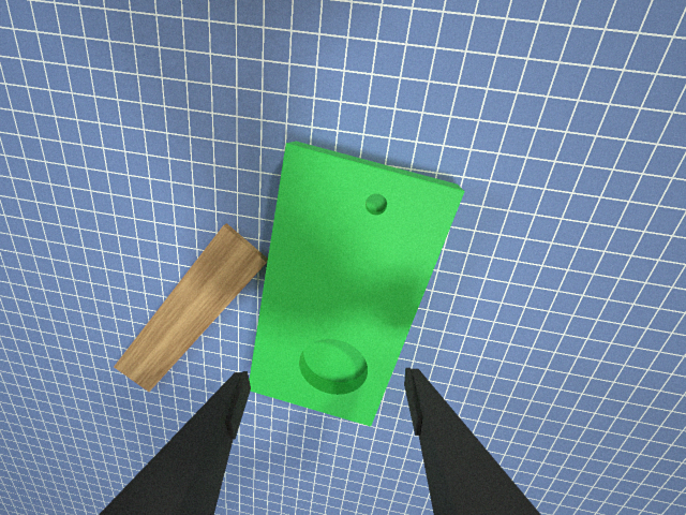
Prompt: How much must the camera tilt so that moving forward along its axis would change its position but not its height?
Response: around 66 degrees

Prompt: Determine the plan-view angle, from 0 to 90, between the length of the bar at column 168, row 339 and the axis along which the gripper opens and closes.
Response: around 46 degrees

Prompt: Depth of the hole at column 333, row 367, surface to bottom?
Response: around 1 cm

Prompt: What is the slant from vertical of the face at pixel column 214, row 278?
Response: around 90 degrees

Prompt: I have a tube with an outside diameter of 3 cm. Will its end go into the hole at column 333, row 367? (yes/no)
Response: yes

